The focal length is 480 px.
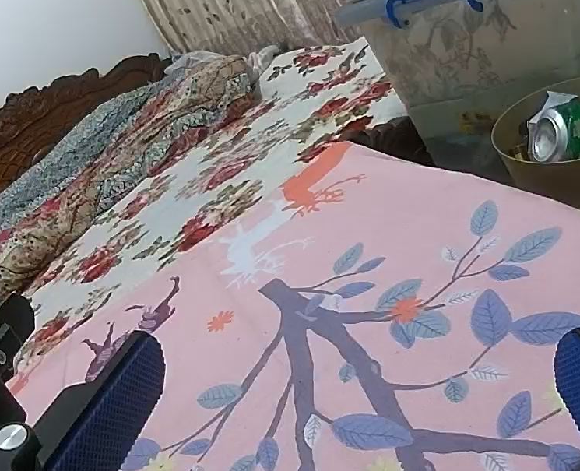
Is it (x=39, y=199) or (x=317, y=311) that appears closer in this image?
(x=317, y=311)

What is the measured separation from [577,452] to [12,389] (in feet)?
2.44

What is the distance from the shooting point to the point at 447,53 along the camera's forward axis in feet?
2.18

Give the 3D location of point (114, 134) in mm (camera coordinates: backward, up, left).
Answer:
(-2113, 456, 832)

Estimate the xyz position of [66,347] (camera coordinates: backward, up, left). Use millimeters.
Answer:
(-656, -169, 339)

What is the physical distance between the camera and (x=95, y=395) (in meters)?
0.09

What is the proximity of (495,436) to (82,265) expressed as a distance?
122.9 cm

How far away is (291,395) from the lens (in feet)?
1.13

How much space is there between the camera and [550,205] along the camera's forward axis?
35.2cm

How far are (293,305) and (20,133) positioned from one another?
232.5 cm

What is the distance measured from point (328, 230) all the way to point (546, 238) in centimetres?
25.6

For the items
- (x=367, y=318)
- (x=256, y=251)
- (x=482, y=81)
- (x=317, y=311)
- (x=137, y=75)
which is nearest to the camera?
(x=367, y=318)

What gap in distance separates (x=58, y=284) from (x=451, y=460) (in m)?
1.25

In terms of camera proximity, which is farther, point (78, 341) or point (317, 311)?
point (78, 341)

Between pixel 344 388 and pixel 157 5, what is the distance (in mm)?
2634

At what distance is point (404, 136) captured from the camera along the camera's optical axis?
3.006ft

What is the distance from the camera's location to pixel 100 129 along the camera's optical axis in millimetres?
2174

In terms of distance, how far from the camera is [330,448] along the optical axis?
0.29 metres

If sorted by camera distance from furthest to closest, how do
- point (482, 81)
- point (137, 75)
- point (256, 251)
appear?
1. point (137, 75)
2. point (482, 81)
3. point (256, 251)

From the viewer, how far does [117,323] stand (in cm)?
63.2

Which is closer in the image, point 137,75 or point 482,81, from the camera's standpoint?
point 482,81

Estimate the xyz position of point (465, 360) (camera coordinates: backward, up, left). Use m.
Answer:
(-0.290, -0.082, -0.111)

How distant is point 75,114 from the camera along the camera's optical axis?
7.674 ft
